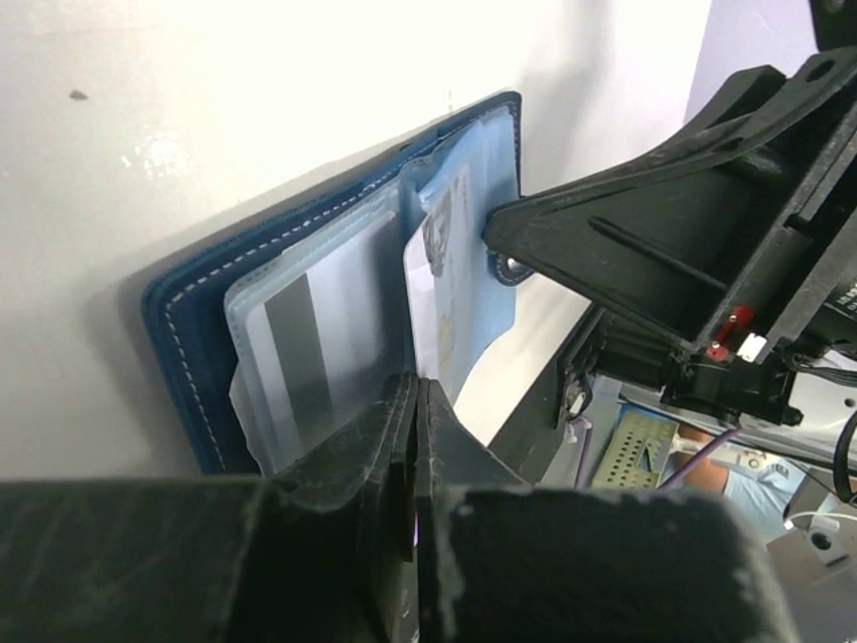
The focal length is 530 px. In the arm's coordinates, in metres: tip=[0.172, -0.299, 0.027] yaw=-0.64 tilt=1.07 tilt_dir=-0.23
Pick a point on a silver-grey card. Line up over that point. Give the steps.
Silver-grey card: pixel (301, 355)
Going straight down, the gripper lands at: (384, 371)
Gap right in the picture ≈ -0.032 m
Gap up in the picture ≈ 0.025 m
Picture right, in the arm's axes = (cos(yaw), sin(yaw)) = (cos(-0.64), sin(-0.64)) = (0.802, -0.597)
Picture up, in the arm's axes = (-sin(yaw), cos(yaw)) = (0.597, 0.802)
Move = gap right × picture right + gap up × picture up = -0.032 × (0.802, -0.597) + 0.025 × (0.597, 0.802) = (-0.011, 0.039) m
New position = tip + move = (0.172, -0.299) + (-0.011, 0.039) = (0.161, -0.260) m
Length of the move = √((-0.011)² + 0.039²) = 0.041 m
Already lined up (within 0.02 m)? 0.041 ≥ 0.02, so no
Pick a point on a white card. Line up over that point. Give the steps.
White card: pixel (435, 248)
Going straight down, the gripper lands at: (384, 371)
Gap right in the picture ≈ 0.017 m
Gap up in the picture ≈ 0.035 m
Picture right, in the arm's axes = (cos(yaw), sin(yaw)) = (cos(-0.64), sin(-0.64)) = (0.802, -0.597)
Picture up, in the arm's axes = (-sin(yaw), cos(yaw)) = (0.597, 0.802)
Move = gap right × picture right + gap up × picture up = 0.017 × (0.802, -0.597) + 0.035 × (0.597, 0.802) = (0.035, 0.018) m
New position = tip + move = (0.172, -0.299) + (0.035, 0.018) = (0.207, -0.281) m
Length of the move = √(0.035² + 0.018²) = 0.039 m
Already lined up (within 0.02 m)? 0.039 ≥ 0.02, so no
